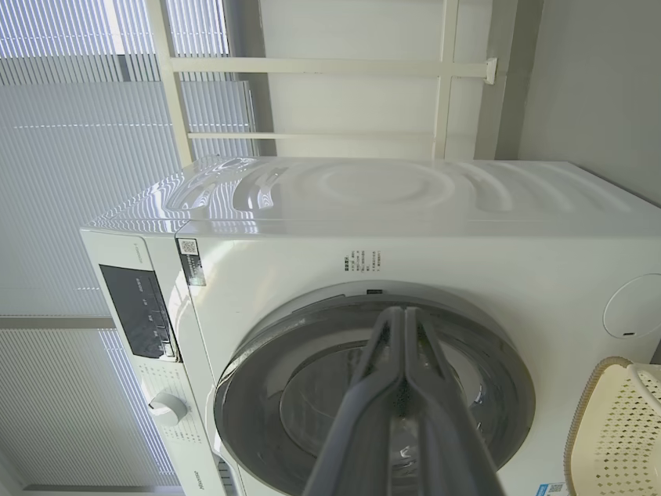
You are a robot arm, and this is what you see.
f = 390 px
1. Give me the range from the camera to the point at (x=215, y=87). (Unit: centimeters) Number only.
117.9
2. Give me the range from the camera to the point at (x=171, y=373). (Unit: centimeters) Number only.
59.5
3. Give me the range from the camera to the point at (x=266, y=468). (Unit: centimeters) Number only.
61.1
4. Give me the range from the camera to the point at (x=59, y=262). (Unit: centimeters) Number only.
148.8
